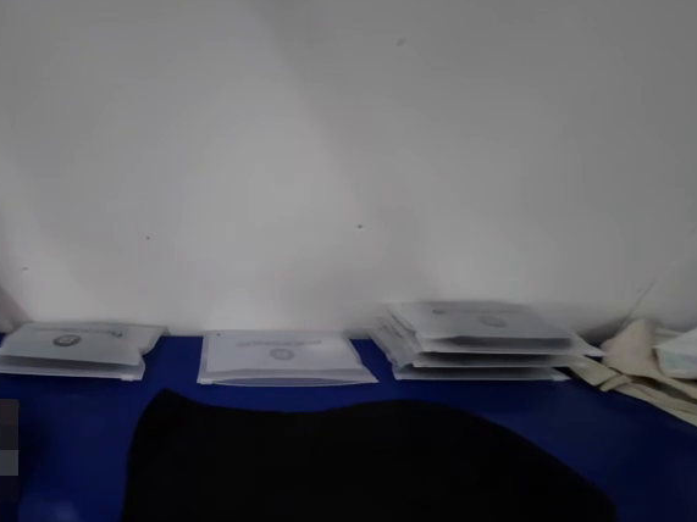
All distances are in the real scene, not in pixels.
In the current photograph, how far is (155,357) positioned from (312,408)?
0.20m

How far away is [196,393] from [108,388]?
95 millimetres

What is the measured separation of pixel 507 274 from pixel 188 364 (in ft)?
1.47

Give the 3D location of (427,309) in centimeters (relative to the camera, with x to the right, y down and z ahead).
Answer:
(9.7, 8.5, 53.0)

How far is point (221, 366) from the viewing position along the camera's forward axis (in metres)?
0.41

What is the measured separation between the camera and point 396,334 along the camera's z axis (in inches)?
20.00

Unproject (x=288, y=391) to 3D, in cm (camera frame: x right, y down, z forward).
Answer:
(-6.0, 18.0, 38.0)

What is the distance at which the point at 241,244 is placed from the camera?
0.46m

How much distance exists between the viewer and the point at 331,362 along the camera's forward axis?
1.495ft

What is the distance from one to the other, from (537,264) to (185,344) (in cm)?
48.9

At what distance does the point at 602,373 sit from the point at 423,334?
22.4 cm

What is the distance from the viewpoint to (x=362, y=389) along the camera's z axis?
0.41 meters

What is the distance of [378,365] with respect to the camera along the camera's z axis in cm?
47.1

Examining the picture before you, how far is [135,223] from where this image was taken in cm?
41.2

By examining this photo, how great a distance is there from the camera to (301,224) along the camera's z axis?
0.47m

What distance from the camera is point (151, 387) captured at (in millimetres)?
344

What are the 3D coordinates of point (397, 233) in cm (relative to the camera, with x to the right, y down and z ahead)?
(5.4, -4.1, 51.0)
